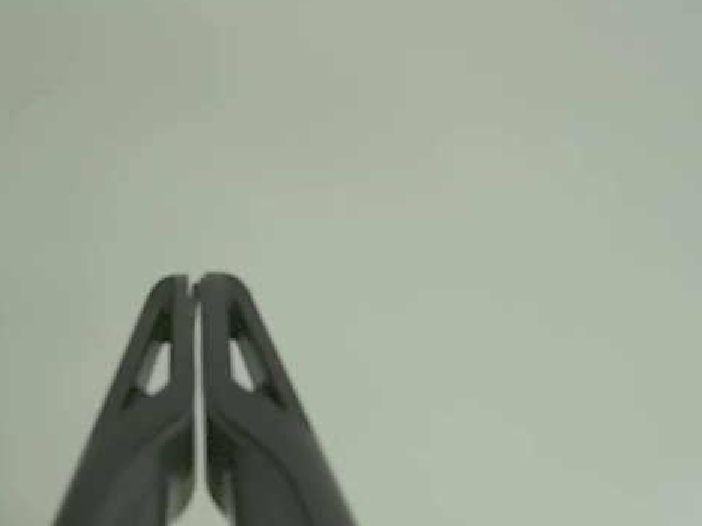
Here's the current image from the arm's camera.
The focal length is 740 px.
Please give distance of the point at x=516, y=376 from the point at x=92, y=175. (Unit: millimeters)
I'd say 460 mm.
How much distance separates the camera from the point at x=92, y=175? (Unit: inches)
Depth: 23.3 in.
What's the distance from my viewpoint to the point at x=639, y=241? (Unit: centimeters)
About 72.5 cm.
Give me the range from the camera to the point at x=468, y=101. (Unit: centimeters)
About 62.7 cm.
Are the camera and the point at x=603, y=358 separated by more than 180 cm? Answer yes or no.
No.
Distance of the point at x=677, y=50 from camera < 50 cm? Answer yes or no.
No.
